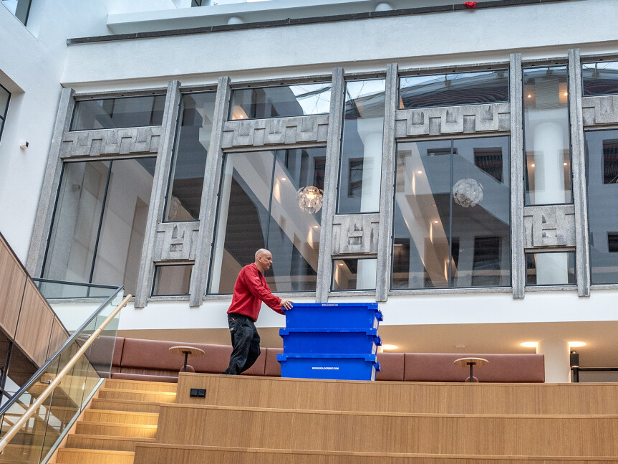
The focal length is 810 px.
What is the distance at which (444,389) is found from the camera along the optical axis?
6298 millimetres

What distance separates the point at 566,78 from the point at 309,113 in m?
4.07

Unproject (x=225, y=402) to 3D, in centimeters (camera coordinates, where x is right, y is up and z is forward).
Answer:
(-64, -133, 635)

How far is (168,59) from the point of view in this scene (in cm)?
1396

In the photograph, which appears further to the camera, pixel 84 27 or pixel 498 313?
pixel 84 27

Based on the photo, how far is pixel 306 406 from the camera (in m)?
6.35

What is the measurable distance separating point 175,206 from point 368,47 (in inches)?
156

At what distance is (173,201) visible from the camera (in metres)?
13.2

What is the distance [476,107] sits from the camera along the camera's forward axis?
1229cm

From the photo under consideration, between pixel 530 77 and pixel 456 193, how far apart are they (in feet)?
7.37

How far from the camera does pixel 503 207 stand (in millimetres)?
11613

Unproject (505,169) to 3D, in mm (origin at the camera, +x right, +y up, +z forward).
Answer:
(2927, 932, 11848)

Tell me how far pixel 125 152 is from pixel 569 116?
280 inches

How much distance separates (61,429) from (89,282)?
685cm

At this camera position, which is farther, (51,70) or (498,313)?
(51,70)

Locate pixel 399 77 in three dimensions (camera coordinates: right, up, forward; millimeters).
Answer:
(1449, 2449, 12959)

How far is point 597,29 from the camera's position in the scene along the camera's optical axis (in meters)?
12.0

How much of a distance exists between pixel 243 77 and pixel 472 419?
9.16 metres

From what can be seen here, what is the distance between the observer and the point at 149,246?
12.8 m

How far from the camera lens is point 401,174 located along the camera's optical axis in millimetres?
12288
